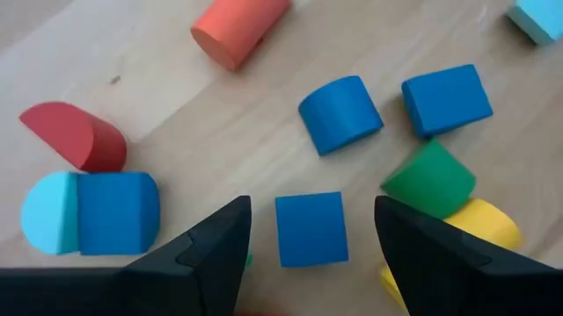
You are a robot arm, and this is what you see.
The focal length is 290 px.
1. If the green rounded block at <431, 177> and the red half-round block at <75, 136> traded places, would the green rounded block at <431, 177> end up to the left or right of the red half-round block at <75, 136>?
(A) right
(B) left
(B) left
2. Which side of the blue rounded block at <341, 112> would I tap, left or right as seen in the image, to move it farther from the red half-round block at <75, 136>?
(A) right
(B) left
(B) left
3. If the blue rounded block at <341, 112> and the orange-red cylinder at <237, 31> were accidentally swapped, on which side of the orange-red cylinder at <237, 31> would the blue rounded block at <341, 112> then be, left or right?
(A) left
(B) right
(A) left
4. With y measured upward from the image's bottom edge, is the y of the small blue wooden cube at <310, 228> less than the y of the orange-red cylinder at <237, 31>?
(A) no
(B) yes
(B) yes
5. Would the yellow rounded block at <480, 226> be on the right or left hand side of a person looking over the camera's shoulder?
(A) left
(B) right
(B) right
